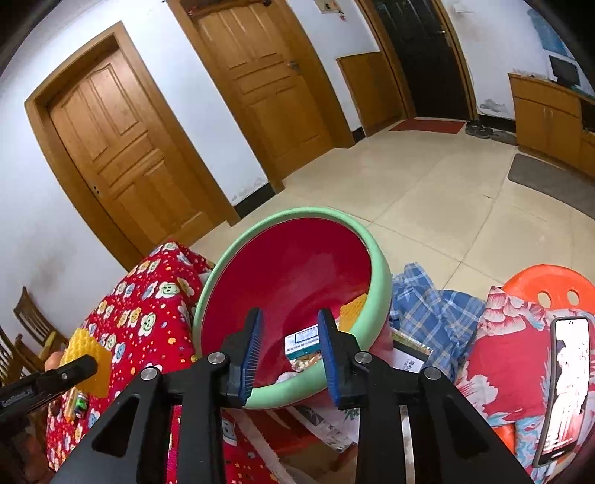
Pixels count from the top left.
(1) camera to the spot at pixel [308, 126] distance pls
A. 5195 mm
B. 3181 mm
C. 8483 mm
D. 1948 mm
Solution: D.
(2) What's the camera depth reading for the spot at pixel [247, 336]?
A. 185 mm
B. 45 mm
C. 91 mm
Solution: C.
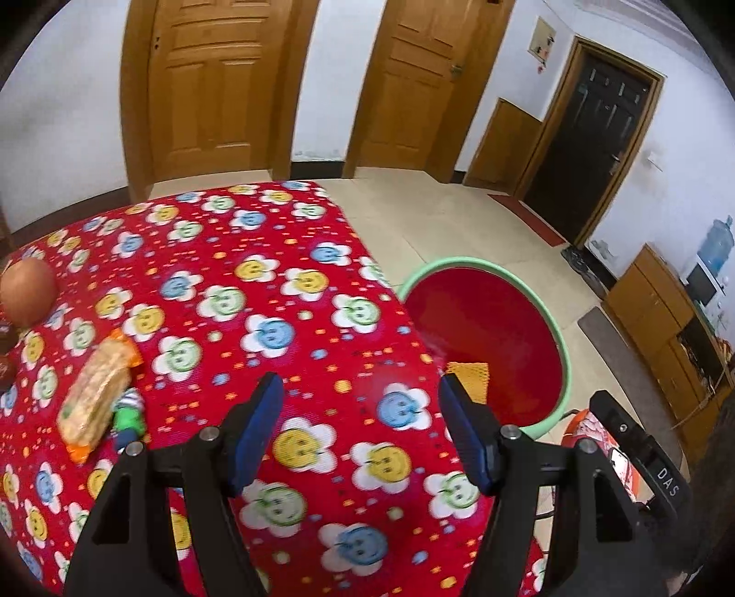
(3) camera to the spot at pixel [437, 91] distance pls
A. 8046 mm
B. 2770 mm
C. 1625 mm
D. 4721 mm
Solution: C.
(4) What's the camera depth reading for the spot at pixel [422, 244]?
A. 717 mm
B. 5305 mm
C. 1397 mm
D. 2723 mm
Solution: C.
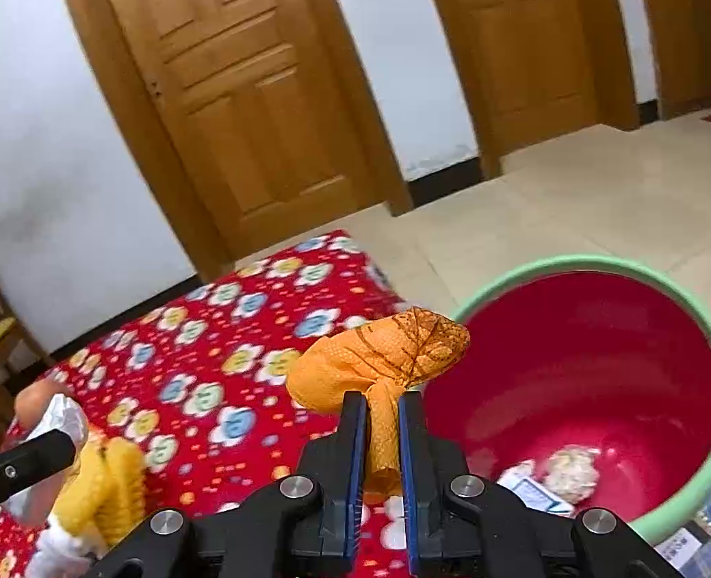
(5) camera to the spot at pixel [196, 26] distance pls
A. 1469 mm
B. 958 mm
Solution: A.
(6) What's the camera depth reading for the spot at pixel [646, 385]?
A. 861 mm
B. 1418 mm
C. 318 mm
D. 523 mm
Solution: C.
